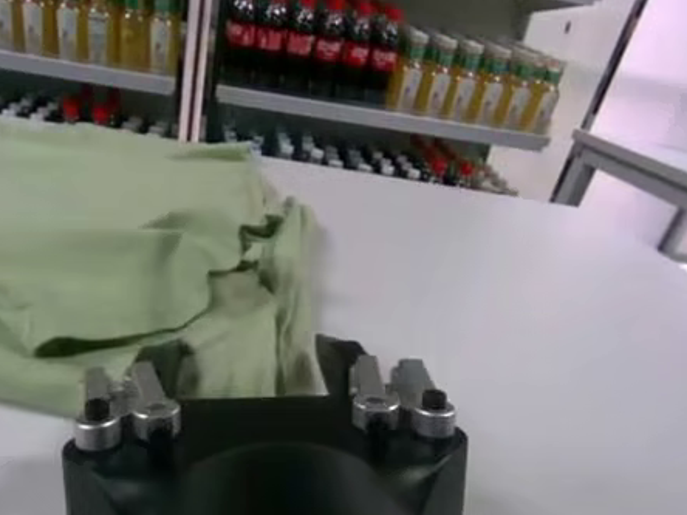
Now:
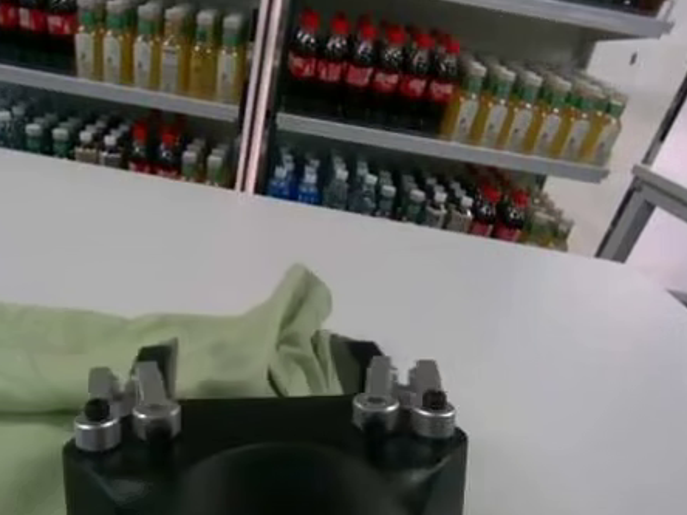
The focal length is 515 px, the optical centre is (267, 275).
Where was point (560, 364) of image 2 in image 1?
[538, 301]
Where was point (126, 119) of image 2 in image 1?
[54, 98]
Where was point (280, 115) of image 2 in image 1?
[220, 87]
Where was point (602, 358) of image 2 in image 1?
[580, 294]
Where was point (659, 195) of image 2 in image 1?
[600, 158]
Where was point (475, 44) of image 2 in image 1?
[413, 15]
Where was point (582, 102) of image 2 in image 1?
[522, 70]
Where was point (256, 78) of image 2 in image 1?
[192, 49]
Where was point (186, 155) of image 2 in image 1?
hidden
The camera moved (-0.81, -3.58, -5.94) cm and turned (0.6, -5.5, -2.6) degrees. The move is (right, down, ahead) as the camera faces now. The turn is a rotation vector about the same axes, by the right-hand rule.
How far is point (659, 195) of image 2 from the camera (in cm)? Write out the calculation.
Same point in image 1: (600, 158)
Lens distortion: small
With the camera's turn undone = (600, 158) rotated by (-0.6, 5.5, 2.6) degrees = (679, 173)
Shift in y = 173 - 195 = -22 px
Pixels from centre = 173 - 275 = -102 px
Depth = (focal length * move down - pixels from centre * move ahead) / shift = (515 * (-3.58) - (-102) * (-5.94)) / (-22) = (-1843.7 - 605.88) / (-22) = -2449.58 / (-22) = 111.3 cm
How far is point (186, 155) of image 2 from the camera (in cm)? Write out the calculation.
Same point in image 1: hidden, so can't triangulate
Estimated depth: about 139.8 cm
